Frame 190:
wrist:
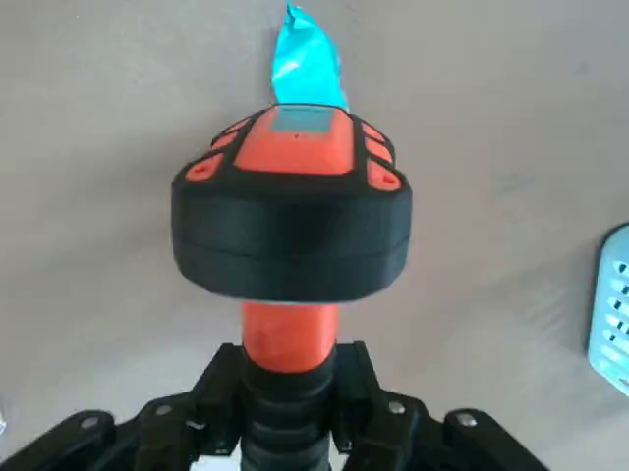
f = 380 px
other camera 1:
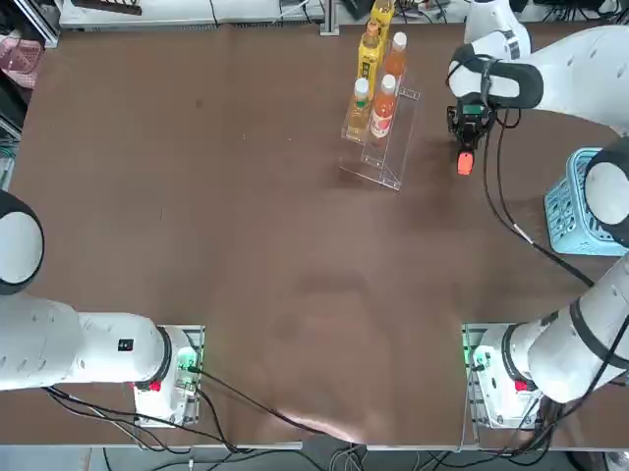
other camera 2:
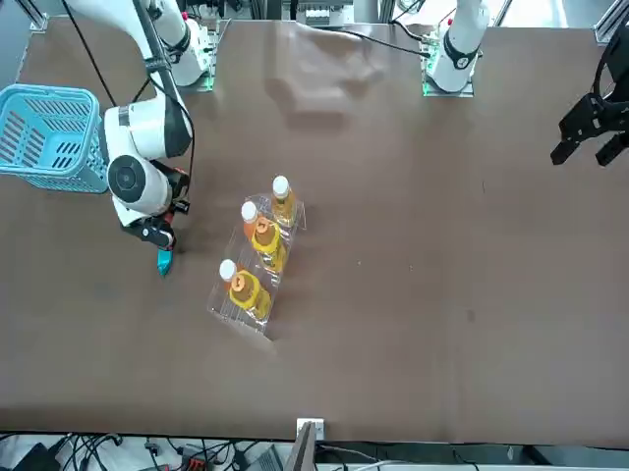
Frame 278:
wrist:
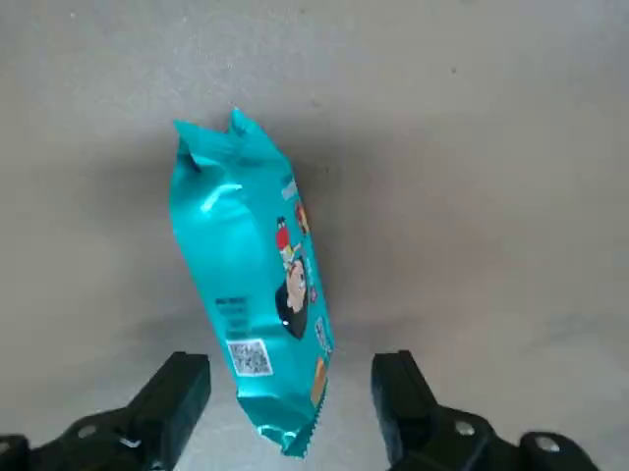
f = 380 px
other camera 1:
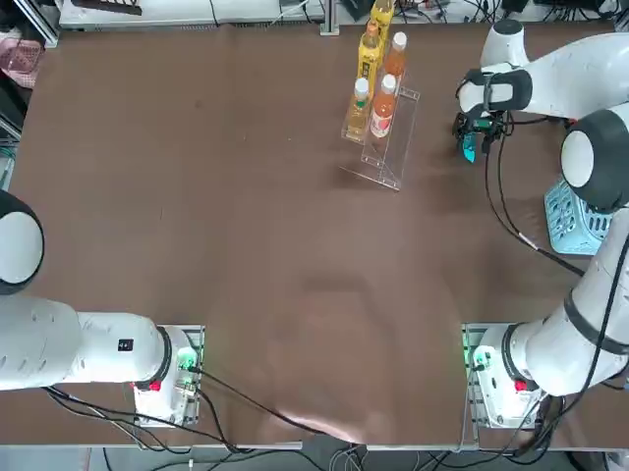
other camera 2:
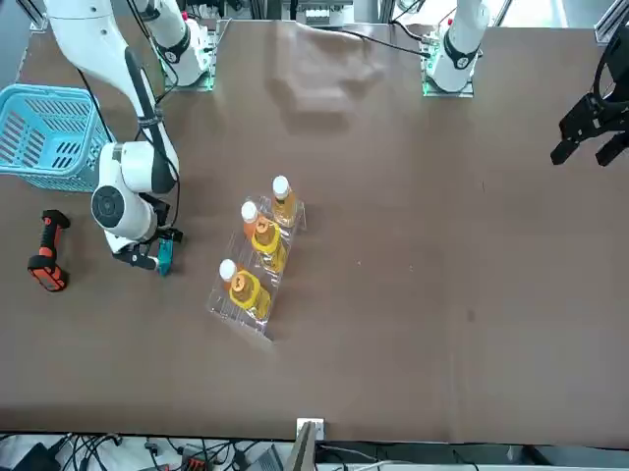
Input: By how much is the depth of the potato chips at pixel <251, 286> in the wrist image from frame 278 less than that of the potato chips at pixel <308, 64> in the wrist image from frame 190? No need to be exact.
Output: 3 in
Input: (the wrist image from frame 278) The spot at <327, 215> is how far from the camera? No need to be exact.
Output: Approx. 7 in
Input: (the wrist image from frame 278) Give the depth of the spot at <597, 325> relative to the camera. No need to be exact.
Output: Approx. 9 in
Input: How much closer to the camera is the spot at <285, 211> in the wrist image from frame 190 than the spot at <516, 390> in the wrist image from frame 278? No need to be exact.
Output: 6 in
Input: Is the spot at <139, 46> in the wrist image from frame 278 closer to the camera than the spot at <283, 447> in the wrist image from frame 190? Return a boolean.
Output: False
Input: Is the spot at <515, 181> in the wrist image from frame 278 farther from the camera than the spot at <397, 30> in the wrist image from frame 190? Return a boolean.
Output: False
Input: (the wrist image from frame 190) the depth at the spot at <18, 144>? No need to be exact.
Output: Approx. 8 in
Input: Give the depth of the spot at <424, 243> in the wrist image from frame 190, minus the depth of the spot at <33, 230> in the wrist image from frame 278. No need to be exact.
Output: 6 in
